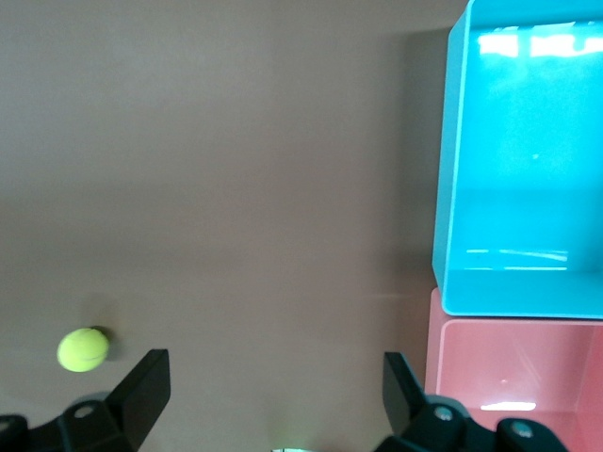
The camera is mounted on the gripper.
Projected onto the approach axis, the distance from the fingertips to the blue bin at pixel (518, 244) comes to 316 millimeters.
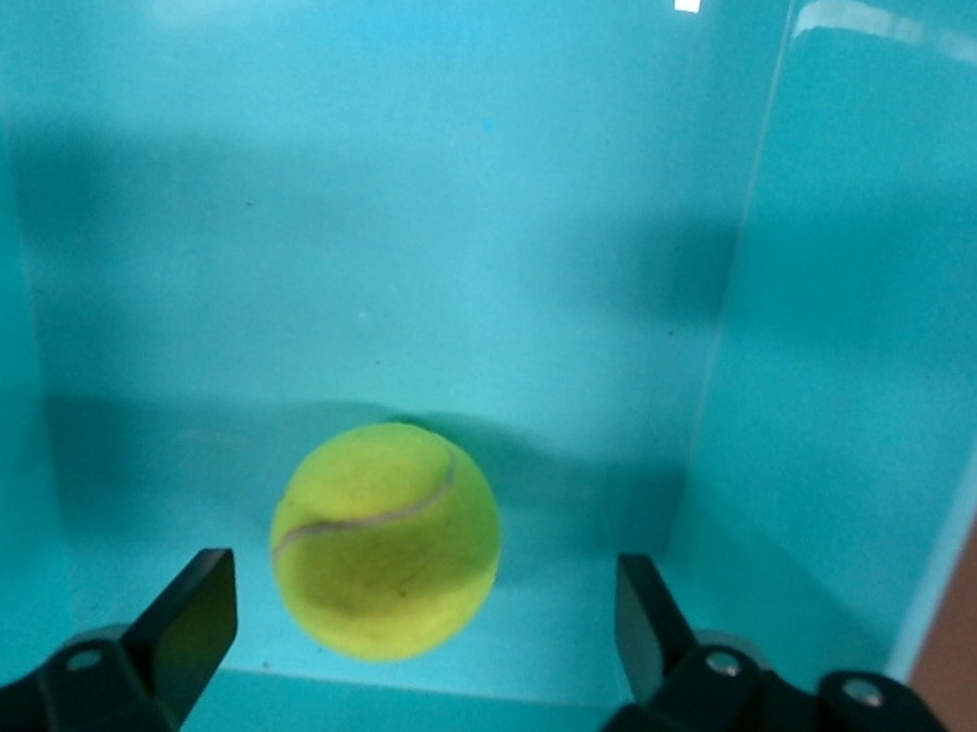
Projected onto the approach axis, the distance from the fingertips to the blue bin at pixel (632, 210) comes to 31 millimeters.
